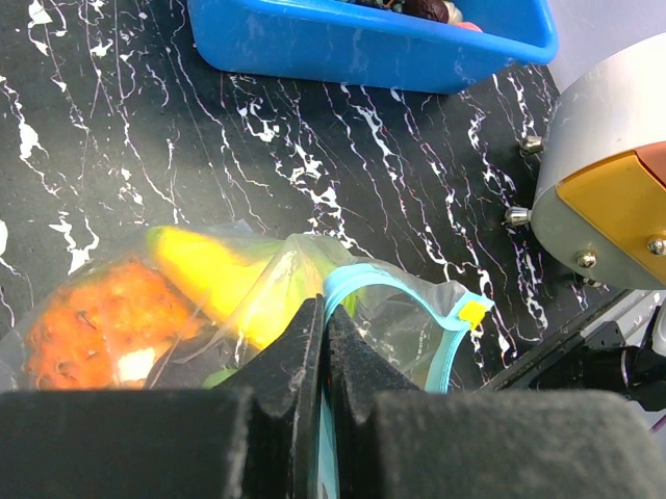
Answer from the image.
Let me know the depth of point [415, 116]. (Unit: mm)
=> 531 mm or so.
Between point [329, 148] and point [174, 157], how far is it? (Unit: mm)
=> I get 154 mm.
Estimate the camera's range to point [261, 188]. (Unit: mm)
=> Roughly 406 mm from the viewpoint.
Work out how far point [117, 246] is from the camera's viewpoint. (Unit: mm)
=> 331 mm from the camera.
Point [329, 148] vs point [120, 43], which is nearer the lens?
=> Looks like point [120, 43].
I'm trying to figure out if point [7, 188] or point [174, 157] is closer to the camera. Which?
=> Point [7, 188] is the nearer one.
